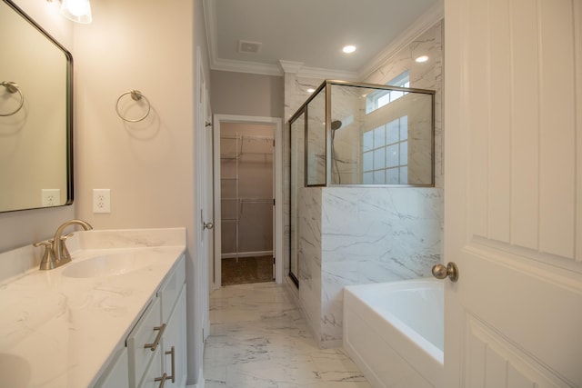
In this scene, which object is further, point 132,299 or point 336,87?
point 336,87

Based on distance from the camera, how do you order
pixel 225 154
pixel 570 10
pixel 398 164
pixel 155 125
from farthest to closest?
pixel 225 154 → pixel 398 164 → pixel 155 125 → pixel 570 10

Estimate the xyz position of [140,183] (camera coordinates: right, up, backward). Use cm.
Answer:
(-82, 6, -138)

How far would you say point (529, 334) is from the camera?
575 millimetres

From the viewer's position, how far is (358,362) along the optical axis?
175 cm

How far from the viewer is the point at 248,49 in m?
2.75

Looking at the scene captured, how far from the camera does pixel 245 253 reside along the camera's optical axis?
14.4ft

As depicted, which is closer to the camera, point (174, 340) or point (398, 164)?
point (174, 340)

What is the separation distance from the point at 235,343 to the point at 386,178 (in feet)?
6.12

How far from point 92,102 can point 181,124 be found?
45 centimetres

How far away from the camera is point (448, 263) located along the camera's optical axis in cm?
84

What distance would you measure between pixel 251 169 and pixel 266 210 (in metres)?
0.77

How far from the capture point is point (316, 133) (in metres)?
2.42

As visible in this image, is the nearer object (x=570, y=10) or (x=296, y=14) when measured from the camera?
(x=570, y=10)

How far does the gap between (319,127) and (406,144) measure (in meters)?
0.83

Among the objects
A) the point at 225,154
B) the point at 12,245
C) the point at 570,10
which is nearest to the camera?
the point at 570,10

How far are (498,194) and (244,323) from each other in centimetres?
224

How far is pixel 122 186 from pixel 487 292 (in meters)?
1.62

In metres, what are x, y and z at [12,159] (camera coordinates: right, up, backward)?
(-1.04, 0.13, -0.94)

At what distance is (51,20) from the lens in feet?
3.75

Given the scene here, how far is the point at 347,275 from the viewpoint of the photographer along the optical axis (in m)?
1.99

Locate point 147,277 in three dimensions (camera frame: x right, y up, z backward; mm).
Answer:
(-508, -297, -897)

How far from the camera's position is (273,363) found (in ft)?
5.83
